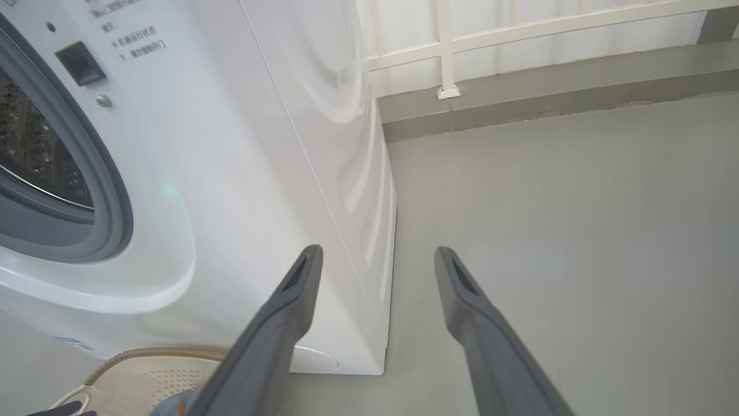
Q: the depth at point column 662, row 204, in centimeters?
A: 47.4 cm
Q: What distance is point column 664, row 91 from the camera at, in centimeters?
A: 67.6 cm
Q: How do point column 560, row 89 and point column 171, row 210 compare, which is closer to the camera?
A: Point column 171, row 210
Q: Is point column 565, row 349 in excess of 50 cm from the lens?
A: No
